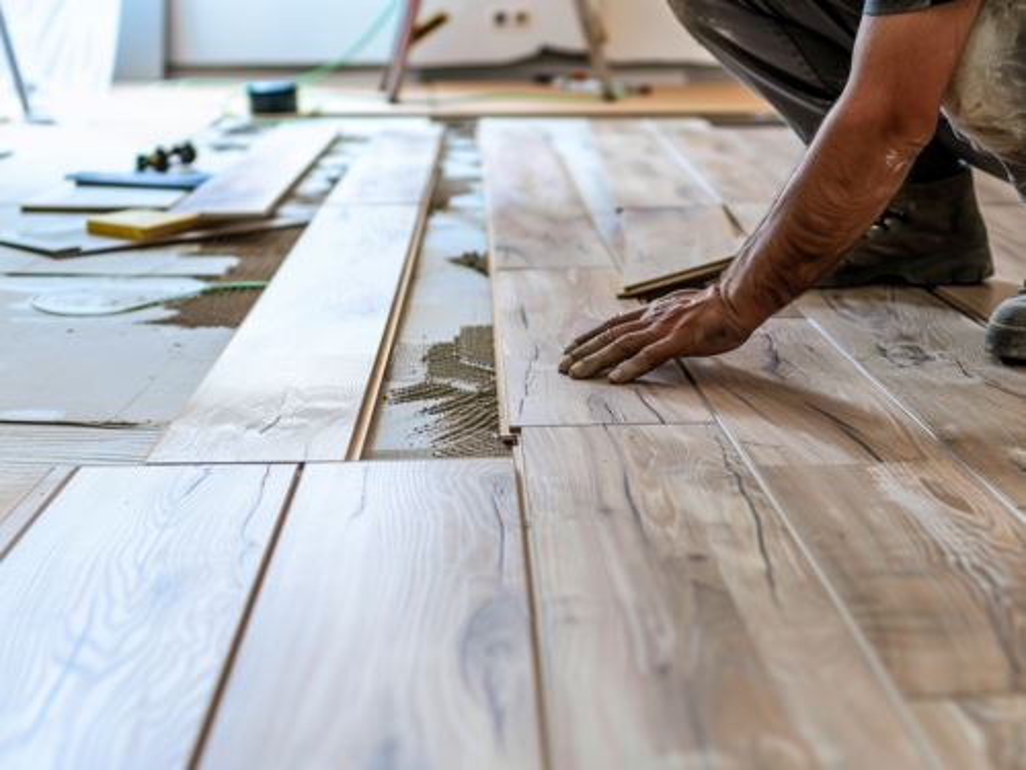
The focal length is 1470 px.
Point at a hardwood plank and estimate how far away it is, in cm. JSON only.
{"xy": [302, 348], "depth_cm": 158.1}
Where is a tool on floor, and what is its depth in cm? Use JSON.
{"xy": [140, 224], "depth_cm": 203.5}
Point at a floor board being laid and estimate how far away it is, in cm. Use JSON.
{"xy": [544, 341], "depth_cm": 159.9}
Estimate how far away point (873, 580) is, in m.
1.168
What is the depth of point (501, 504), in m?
1.262
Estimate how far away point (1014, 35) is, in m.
1.374
